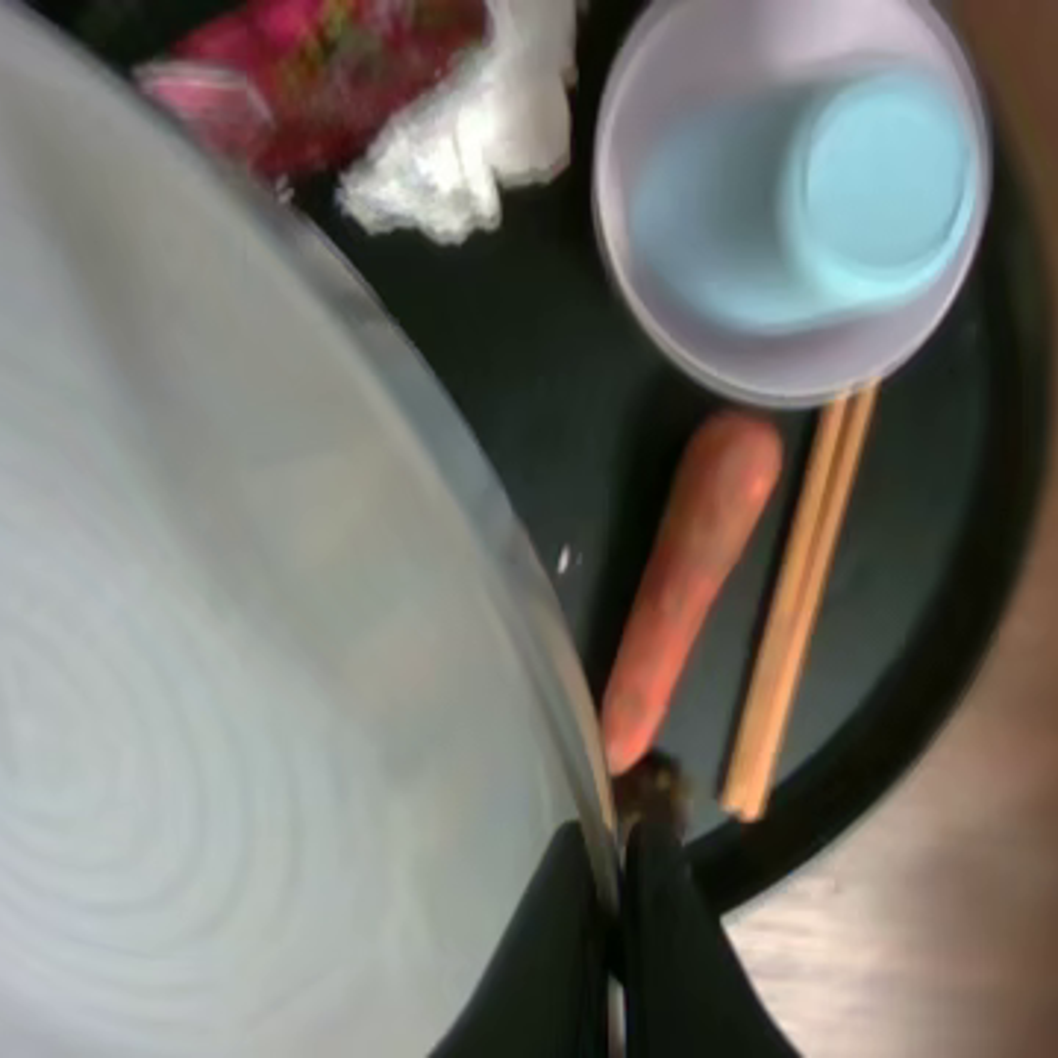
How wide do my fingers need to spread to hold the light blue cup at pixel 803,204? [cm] Close to 6.0 cm.
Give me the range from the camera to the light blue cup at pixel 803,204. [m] Approximately 0.224 m.
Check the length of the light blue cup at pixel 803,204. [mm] around 92 mm
